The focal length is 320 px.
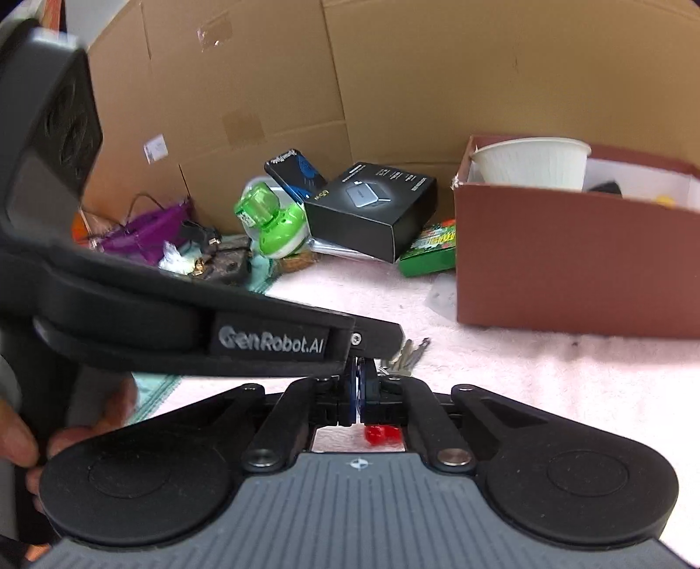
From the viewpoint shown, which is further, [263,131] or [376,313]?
[263,131]

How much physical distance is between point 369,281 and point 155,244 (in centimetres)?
40.7

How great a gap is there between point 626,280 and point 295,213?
310 millimetres

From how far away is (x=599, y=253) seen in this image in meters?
0.16

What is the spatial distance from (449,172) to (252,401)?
34.7cm

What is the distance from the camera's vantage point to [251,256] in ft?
1.38

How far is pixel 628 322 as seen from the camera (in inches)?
6.93

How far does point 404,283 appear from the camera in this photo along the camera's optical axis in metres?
0.30

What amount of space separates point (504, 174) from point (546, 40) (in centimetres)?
18.1

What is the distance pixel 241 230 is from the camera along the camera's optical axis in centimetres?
53.1

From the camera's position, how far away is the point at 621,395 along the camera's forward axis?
0.15m

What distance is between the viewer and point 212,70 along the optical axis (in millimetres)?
381

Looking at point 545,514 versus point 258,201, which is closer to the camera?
point 545,514

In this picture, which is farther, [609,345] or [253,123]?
[253,123]

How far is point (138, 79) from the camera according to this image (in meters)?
0.42

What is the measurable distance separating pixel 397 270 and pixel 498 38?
0.910ft

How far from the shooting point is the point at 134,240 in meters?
0.45

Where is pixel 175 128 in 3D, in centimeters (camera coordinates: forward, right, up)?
(46.2, -32.1, 27.1)

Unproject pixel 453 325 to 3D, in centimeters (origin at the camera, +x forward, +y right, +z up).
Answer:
(24.0, 7.3, -3.3)

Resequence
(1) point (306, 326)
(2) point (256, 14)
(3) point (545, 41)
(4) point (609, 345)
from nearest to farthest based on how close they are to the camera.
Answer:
(1) point (306, 326), (4) point (609, 345), (3) point (545, 41), (2) point (256, 14)

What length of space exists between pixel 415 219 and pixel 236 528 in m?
0.29

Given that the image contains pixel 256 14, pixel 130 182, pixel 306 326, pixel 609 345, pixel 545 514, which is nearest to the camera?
pixel 545 514

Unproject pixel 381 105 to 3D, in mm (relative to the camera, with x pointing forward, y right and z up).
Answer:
(343, 27, 208)
